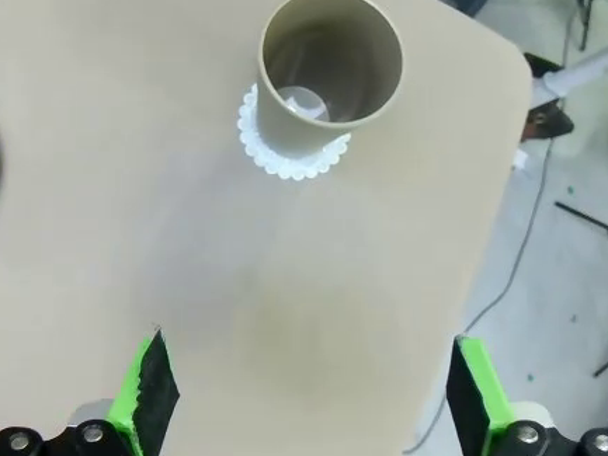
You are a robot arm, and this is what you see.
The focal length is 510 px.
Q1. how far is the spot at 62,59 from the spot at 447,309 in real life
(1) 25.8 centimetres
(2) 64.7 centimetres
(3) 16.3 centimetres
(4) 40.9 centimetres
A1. (4) 40.9 centimetres

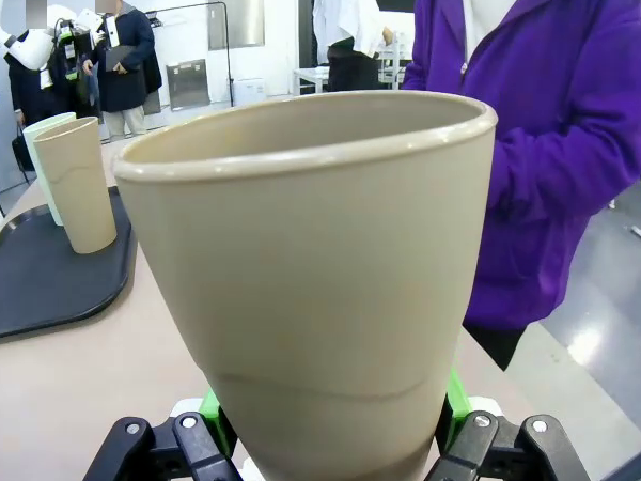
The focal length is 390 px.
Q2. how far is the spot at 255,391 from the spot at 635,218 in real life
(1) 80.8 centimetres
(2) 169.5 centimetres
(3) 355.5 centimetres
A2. (3) 355.5 centimetres

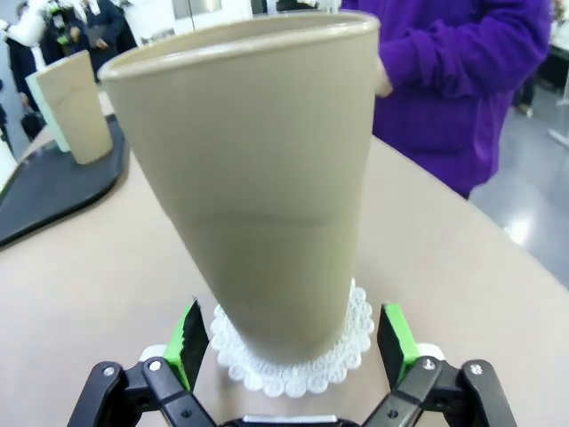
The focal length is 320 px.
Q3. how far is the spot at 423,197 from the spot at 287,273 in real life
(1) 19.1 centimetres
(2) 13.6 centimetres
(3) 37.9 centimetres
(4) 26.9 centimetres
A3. (1) 19.1 centimetres

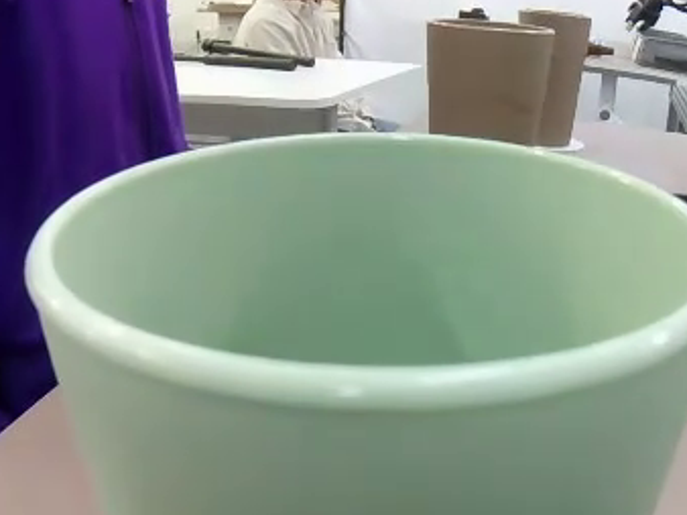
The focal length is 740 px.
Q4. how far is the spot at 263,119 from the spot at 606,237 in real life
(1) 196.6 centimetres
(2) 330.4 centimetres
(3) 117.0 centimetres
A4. (3) 117.0 centimetres

